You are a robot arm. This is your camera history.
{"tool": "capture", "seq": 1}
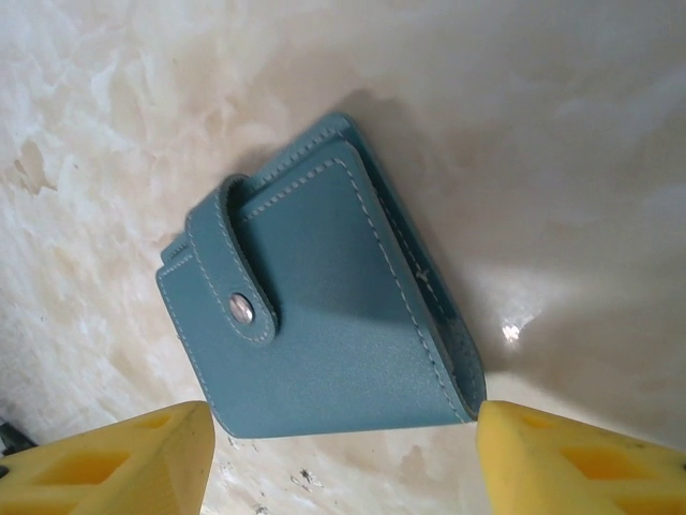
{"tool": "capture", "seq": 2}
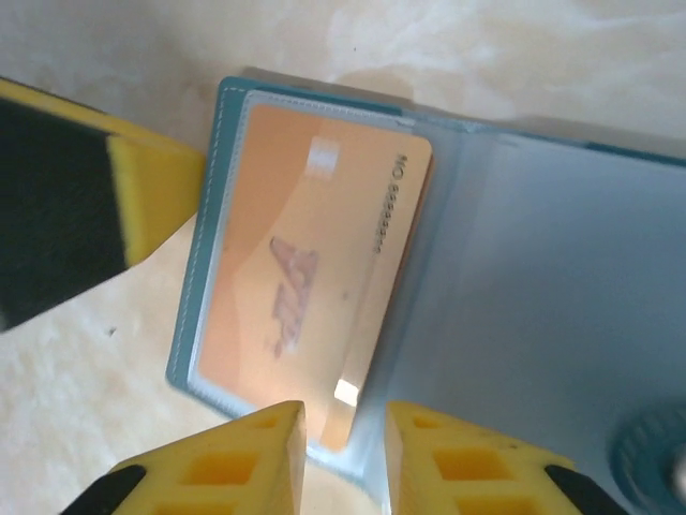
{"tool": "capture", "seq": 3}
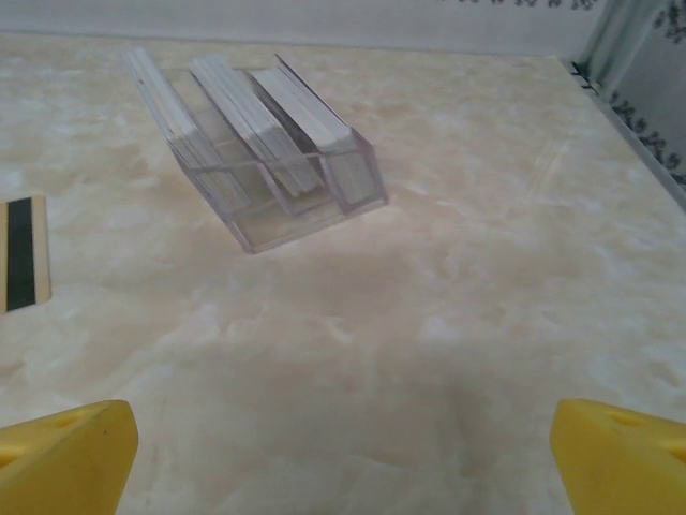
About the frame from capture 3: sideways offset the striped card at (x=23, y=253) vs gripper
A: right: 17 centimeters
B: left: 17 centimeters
B
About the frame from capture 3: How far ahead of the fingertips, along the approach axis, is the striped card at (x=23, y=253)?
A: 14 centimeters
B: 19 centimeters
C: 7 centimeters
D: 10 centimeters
A
